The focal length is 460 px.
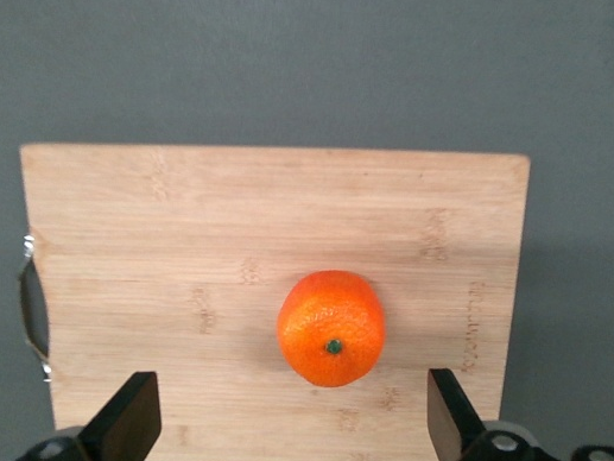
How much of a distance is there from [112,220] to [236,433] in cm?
18.0

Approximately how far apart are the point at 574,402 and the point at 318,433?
7.61 inches

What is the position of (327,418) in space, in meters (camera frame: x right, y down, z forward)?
(0.015, 0.139, 0.340)

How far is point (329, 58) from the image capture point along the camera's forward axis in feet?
0.96

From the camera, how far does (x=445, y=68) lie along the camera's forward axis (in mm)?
291

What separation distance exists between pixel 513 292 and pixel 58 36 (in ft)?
1.13

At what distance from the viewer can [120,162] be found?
0.30m

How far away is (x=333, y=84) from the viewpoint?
297 mm

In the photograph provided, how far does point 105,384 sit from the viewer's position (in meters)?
0.34

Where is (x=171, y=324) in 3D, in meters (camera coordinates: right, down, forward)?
(-0.095, 0.067, 0.329)

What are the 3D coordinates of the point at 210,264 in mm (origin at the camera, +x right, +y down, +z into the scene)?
(-65, 23, 317)

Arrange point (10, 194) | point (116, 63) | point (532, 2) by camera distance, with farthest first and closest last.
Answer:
point (10, 194)
point (116, 63)
point (532, 2)

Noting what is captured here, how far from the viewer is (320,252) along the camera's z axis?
31.0cm

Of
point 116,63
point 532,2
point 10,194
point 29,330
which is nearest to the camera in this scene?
point 532,2

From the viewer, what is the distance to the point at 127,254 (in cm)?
31.9

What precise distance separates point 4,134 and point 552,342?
1.352 ft

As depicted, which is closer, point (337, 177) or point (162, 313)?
point (337, 177)

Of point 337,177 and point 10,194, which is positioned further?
point 10,194

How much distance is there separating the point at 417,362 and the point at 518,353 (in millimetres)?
77

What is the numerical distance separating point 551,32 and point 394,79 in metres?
0.10

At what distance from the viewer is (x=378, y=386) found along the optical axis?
331 mm

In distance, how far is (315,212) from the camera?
0.30 m

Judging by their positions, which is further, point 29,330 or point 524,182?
point 29,330
